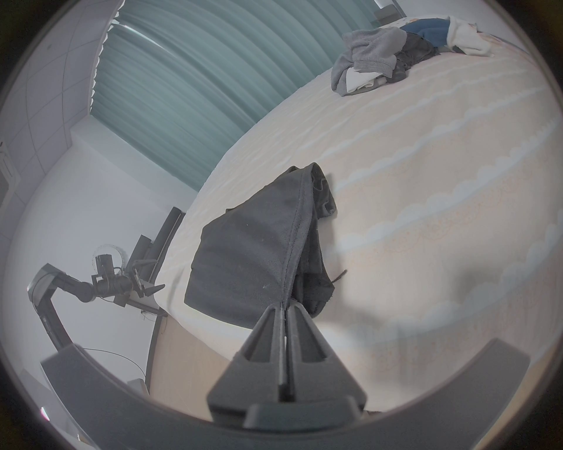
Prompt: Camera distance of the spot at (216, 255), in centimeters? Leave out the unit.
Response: 24.1

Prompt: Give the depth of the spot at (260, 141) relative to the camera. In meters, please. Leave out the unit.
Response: 0.583

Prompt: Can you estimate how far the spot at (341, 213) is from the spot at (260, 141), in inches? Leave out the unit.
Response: 22.4

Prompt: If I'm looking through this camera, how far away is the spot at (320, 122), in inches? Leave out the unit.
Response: 11.6

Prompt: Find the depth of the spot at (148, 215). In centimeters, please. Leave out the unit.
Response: 202.8

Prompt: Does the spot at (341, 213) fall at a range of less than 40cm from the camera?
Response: yes

